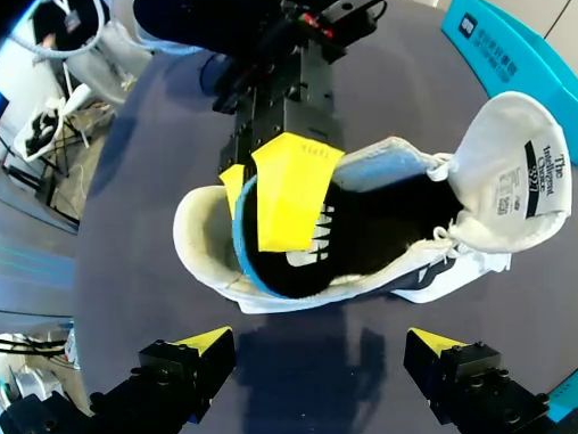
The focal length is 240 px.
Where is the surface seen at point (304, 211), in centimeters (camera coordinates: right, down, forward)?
(0.5, -0.2, 8.1)

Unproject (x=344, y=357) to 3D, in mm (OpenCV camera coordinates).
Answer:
(45, 119, 175)

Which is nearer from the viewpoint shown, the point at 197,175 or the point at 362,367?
the point at 362,367

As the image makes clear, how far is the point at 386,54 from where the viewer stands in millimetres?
304

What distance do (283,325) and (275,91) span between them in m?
0.17

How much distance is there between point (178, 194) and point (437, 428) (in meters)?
0.37

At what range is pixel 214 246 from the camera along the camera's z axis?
108mm

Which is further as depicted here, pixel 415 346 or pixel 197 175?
pixel 197 175

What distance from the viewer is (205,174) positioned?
245mm

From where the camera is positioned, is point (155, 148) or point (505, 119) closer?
point (505, 119)

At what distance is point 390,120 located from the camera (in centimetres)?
25.2

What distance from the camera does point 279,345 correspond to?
0.18 meters

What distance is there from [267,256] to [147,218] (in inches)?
8.30

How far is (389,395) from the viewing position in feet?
0.51

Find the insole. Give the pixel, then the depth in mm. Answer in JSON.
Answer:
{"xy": [240, 232], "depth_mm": 84}

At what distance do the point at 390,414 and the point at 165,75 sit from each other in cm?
56.6

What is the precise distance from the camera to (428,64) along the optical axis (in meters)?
0.30

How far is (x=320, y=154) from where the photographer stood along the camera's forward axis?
0.08 metres
